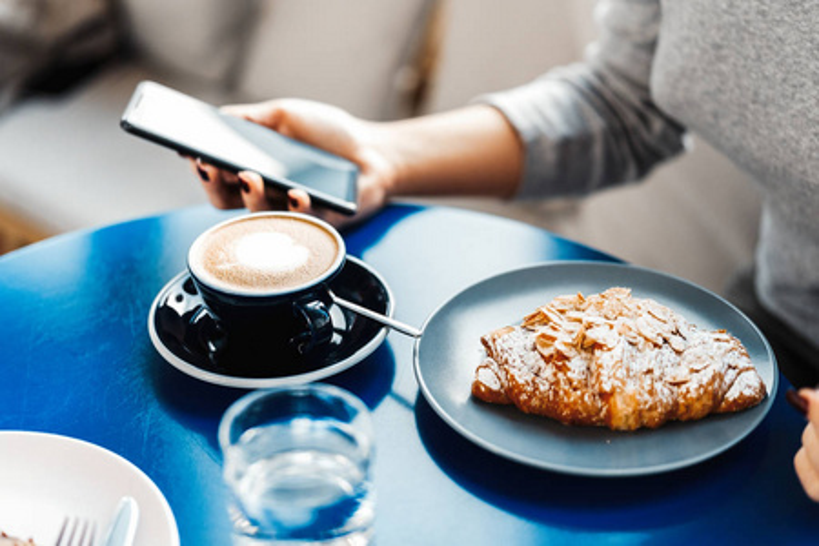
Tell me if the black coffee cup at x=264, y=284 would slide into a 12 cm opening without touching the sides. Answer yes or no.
Yes.

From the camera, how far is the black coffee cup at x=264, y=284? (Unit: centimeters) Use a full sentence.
The black coffee cup at x=264, y=284 sits 68.8 cm from the camera.

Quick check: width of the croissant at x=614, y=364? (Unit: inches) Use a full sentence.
A grasp on the croissant at x=614, y=364 requires a jaw opening of about 2.8 in.

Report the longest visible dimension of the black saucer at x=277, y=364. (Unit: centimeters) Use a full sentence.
Along its longest axis, the black saucer at x=277, y=364 measures 13.5 cm.

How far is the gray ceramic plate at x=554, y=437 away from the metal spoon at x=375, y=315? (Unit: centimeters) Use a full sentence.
Measured in 3D, the distance from the gray ceramic plate at x=554, y=437 to the metal spoon at x=375, y=315 is 12.9 cm.

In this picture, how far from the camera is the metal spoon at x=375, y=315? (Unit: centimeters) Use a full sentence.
The camera is separated from the metal spoon at x=375, y=315 by 71.4 cm.

